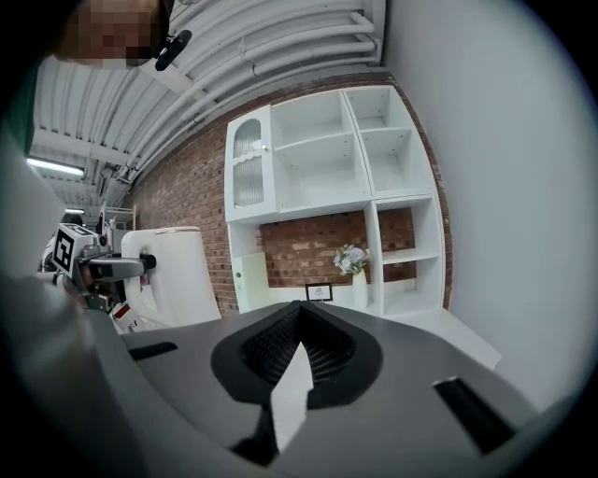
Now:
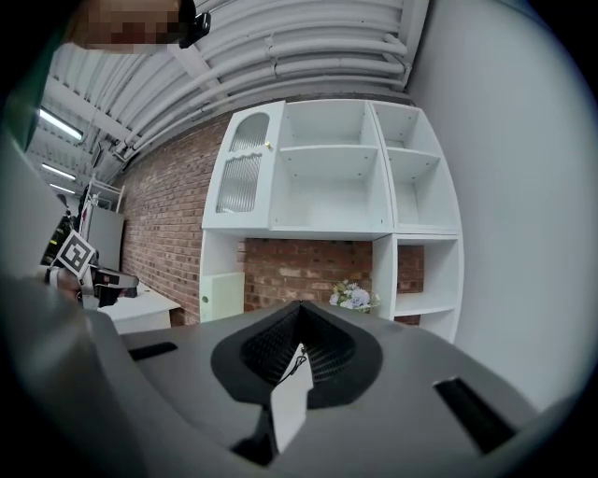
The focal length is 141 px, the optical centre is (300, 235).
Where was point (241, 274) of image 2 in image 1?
[262, 253]
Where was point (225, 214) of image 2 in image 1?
[242, 207]
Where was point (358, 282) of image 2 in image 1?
[356, 245]
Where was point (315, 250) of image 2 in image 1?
[318, 225]
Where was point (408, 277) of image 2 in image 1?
[402, 237]
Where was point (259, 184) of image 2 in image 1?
[264, 180]
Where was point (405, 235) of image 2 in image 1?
[381, 200]
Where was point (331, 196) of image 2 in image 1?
[324, 178]
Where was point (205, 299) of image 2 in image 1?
[238, 274]
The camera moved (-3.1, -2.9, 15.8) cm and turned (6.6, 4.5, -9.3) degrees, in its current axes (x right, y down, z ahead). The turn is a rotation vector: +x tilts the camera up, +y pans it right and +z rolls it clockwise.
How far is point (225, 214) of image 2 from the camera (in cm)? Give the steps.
Match in image 1: (242, 207)
Lens distortion: small
With the camera's turn undone = (242, 207) rotated by (-6.6, -4.5, 9.3) degrees = (234, 213)
Parallax in x = 234 − 225 = 9 px, too small to triangulate
Depth by eye ≈ 49.0 cm
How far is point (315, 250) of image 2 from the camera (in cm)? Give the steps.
Match in image 1: (318, 225)
Lens distortion: small
With the camera's turn undone = (318, 225) rotated by (-6.6, -4.5, 9.3) degrees = (307, 243)
Parallax in x = 307 − 315 = -8 px, too small to triangulate
Depth by eye ≈ 74.3 cm
